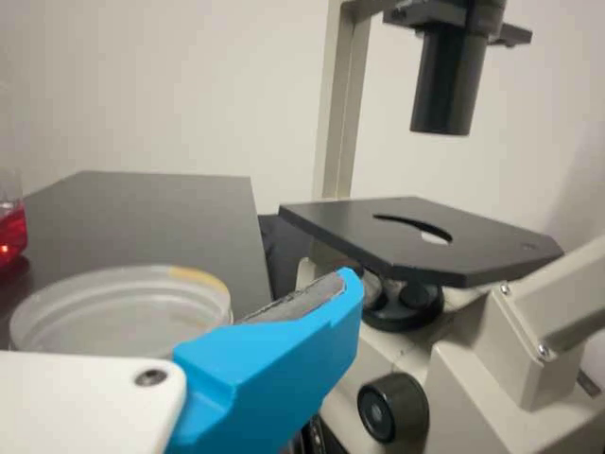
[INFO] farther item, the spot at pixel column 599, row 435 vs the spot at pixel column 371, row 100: spot at pixel column 371, row 100
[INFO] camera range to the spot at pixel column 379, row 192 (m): 1.090
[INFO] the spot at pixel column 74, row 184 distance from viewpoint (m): 0.522
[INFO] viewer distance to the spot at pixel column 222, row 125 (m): 1.021
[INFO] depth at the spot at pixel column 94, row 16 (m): 0.926
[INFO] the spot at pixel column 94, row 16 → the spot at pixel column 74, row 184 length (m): 0.605
